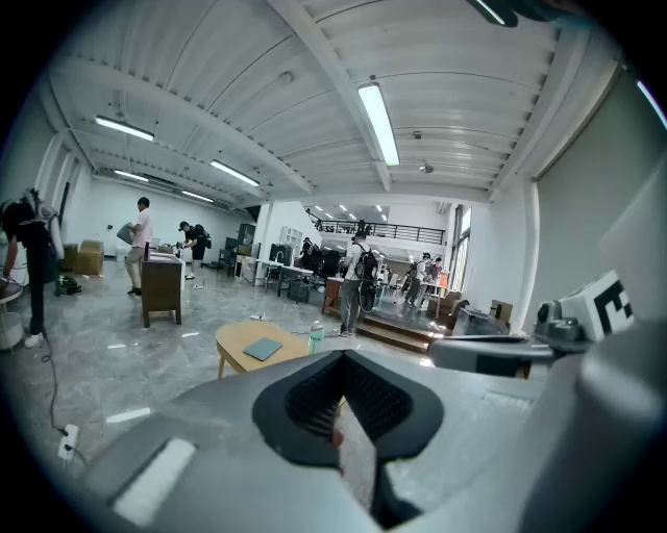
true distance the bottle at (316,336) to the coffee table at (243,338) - 0.53 m
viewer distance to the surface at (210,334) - 1.40 m
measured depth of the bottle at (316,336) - 0.78 m
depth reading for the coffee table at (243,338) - 0.89 m
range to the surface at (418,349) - 1.95 m
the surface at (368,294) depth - 2.28 m
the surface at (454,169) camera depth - 1.79 m
